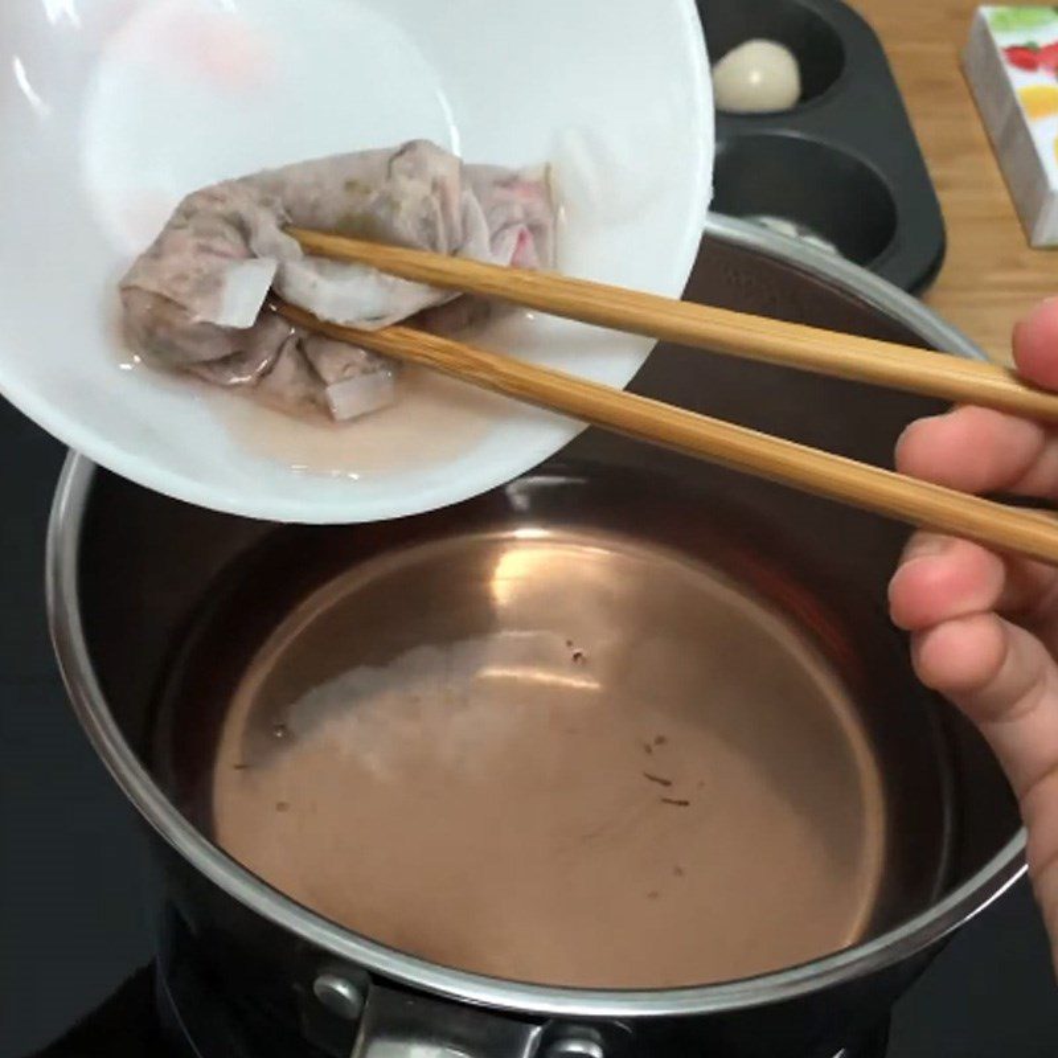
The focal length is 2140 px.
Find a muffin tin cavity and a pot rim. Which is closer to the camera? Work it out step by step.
Muffin tin cavity: pixel (807, 191), depth ≈ 69.1 cm
Pot rim: pixel (468, 981), depth ≈ 44.9 cm
Depths: 44.9 < 69.1
Closer to the camera: pot rim
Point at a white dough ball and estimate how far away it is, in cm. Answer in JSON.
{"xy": [757, 78], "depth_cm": 70.6}
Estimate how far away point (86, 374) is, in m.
0.50
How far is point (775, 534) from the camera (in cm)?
66.2
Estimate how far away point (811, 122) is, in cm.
68.0
